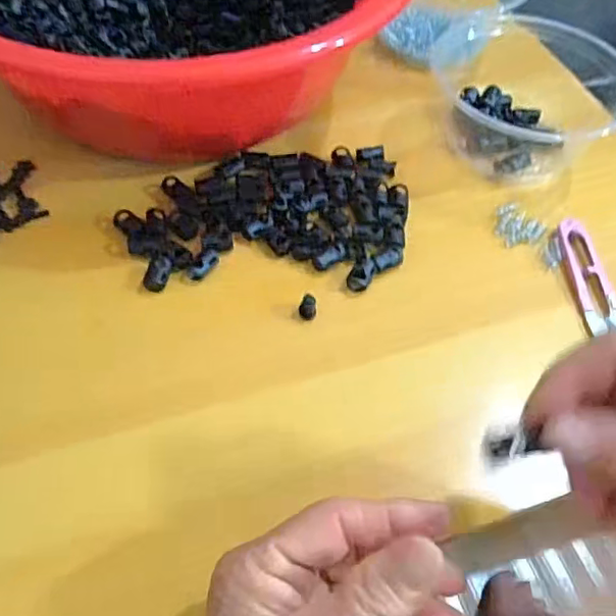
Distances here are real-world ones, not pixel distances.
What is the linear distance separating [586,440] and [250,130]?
0.277m

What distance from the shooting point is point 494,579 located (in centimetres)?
73.9

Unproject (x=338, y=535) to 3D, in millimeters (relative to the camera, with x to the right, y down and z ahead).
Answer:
(11, 86, 225)

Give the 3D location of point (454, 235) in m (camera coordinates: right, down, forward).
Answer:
(0.096, -0.048, 0.392)

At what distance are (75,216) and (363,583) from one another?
0.930 ft

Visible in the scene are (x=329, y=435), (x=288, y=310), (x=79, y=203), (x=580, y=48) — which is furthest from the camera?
(x=580, y=48)

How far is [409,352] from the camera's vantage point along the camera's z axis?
34.0 cm

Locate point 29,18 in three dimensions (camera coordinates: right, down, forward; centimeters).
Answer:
(-19.7, -20.4, 42.0)

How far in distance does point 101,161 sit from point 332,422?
0.244 metres

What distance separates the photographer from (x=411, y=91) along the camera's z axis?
0.453 m

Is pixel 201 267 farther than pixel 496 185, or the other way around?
pixel 496 185

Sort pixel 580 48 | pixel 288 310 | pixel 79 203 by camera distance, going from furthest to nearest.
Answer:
1. pixel 580 48
2. pixel 79 203
3. pixel 288 310

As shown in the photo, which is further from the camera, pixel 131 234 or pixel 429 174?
pixel 429 174

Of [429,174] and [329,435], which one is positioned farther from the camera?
[429,174]

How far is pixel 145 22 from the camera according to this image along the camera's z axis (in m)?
0.461

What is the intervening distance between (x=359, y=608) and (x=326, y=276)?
0.204m

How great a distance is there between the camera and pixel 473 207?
15.93 inches

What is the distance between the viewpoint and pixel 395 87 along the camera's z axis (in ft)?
1.491

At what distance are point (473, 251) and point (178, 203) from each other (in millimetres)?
193

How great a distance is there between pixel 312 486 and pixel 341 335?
0.301 ft

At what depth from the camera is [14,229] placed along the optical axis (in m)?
0.368

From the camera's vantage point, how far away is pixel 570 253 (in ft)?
1.242

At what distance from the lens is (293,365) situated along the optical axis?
0.325 metres
